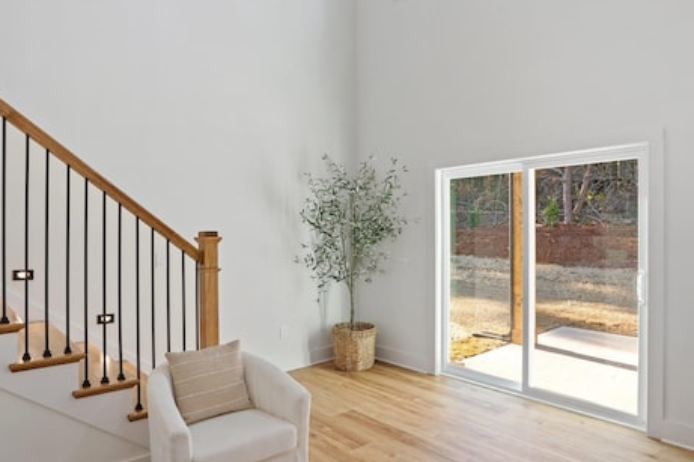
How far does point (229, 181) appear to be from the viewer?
436 centimetres

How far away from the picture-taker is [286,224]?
4.77 metres

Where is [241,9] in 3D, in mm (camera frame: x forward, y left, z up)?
(4457, 970, 2033)

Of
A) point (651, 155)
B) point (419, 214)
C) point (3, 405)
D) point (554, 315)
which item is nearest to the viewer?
point (3, 405)

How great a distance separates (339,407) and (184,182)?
2262 mm

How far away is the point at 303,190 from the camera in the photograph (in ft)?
16.1

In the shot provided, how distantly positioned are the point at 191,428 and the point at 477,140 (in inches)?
125

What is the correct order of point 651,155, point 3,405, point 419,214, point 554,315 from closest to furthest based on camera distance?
point 3,405
point 651,155
point 554,315
point 419,214

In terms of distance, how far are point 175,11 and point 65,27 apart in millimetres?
887

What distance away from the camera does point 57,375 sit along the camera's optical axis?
2.37 metres

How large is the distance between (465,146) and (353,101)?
5.18 feet

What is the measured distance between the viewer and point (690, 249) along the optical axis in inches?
120

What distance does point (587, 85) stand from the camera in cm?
349

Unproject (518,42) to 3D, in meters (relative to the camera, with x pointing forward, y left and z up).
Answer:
(3.90, -1.38, 1.51)

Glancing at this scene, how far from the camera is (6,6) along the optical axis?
3310 millimetres

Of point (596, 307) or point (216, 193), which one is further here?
point (216, 193)

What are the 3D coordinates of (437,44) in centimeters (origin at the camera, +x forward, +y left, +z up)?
(452, -84, 174)

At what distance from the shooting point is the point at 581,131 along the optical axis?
351 cm

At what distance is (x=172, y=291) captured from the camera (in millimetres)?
4023

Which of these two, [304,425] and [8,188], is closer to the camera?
[304,425]

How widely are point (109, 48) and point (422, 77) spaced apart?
107 inches

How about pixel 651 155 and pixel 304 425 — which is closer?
pixel 304 425

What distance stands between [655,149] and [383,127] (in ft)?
8.39
